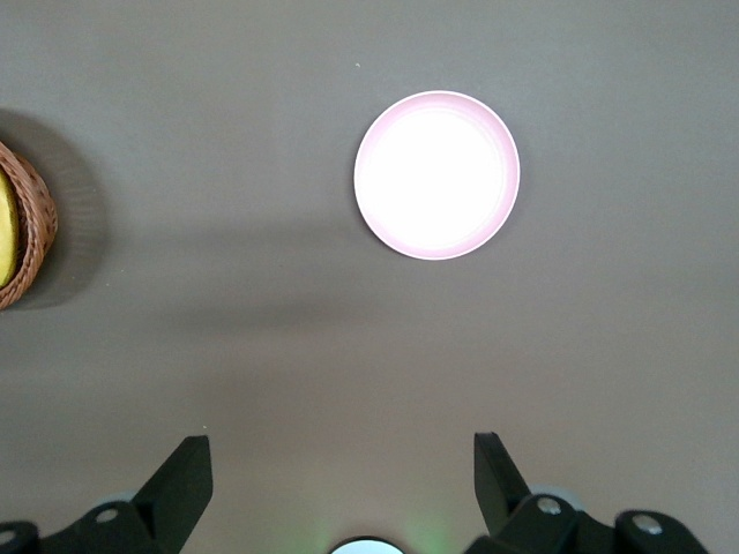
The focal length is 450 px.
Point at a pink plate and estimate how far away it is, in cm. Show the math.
Position in the image: (437, 170)
Edges: (437, 91), (437, 259)
Size in pixels = 259 - 91 = 168 px
True size ≈ 19.7 cm
Depth = focal length · true size / size in pixels = 450 · 19.7 / 168 = 52.8 cm
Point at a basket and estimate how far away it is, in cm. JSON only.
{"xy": [37, 210], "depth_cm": 49.4}
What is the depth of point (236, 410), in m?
0.631
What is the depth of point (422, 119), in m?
0.527
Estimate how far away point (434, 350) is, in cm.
60.9
